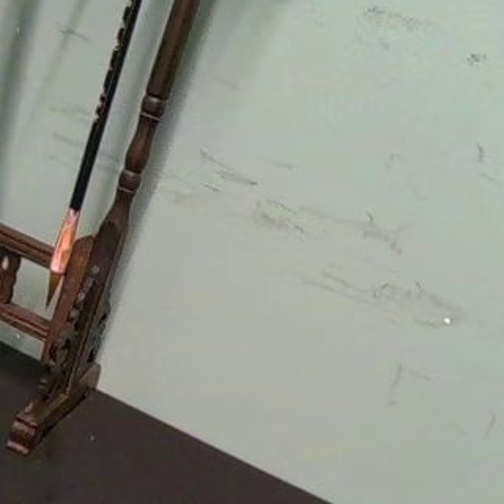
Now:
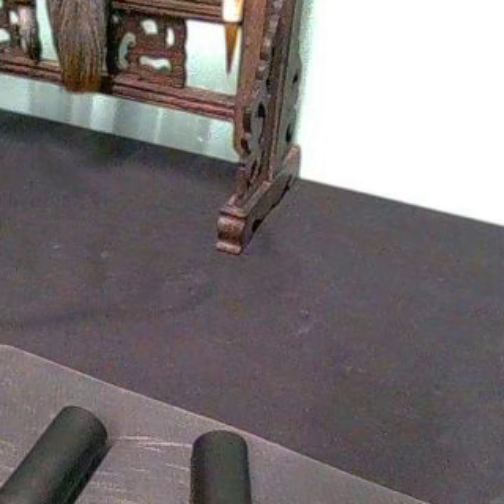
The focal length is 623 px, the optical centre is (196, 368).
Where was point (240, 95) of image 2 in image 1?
[53, 324]
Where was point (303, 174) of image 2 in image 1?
[99, 386]
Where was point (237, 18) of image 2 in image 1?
[61, 270]
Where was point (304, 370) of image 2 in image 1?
out of view
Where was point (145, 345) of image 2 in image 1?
out of view
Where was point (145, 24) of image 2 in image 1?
out of view
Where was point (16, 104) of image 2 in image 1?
out of view
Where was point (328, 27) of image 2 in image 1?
[136, 285]
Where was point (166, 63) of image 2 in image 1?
out of view
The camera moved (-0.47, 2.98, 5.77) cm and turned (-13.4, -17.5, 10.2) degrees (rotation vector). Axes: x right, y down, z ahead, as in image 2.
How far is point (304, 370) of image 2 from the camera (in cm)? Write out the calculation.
Match in image 1: out of view, so can't triangulate
Depth ≈ 25.6 cm
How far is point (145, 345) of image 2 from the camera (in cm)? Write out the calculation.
Match in image 1: out of view, so can't triangulate
Depth ≈ 26.5 cm
